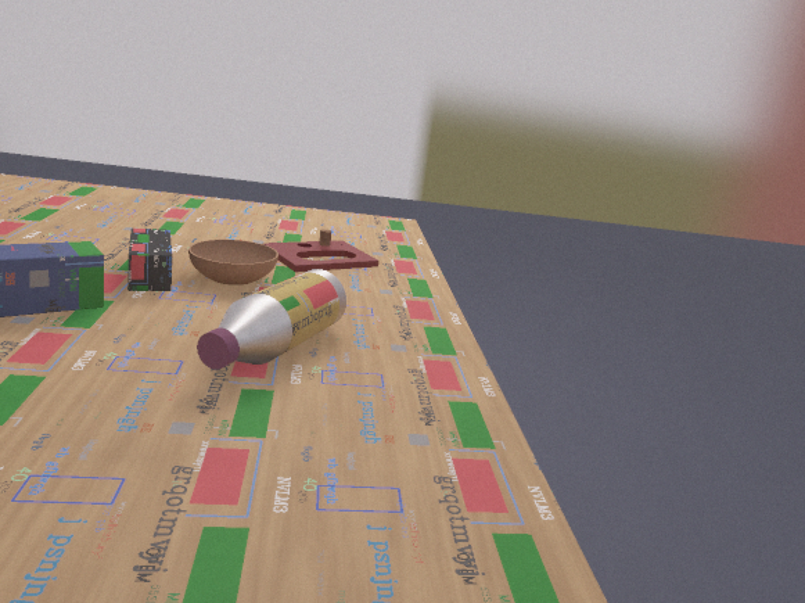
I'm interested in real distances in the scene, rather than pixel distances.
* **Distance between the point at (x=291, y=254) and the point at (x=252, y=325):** 33.8 centimeters
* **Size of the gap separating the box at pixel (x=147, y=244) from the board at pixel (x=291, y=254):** 13.1 centimeters
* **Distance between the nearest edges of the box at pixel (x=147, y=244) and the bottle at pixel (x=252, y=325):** 13.5 centimeters
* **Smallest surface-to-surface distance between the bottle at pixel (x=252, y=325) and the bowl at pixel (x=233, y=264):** 8.4 centimeters
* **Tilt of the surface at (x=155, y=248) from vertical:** 89°
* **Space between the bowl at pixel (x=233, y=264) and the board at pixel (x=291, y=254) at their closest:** 3.6 centimeters
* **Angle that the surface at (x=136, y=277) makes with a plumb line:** 0°
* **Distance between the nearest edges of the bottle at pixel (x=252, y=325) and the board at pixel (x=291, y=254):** 15.4 centimeters
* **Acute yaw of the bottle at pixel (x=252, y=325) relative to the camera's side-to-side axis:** 67°
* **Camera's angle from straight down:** 71°
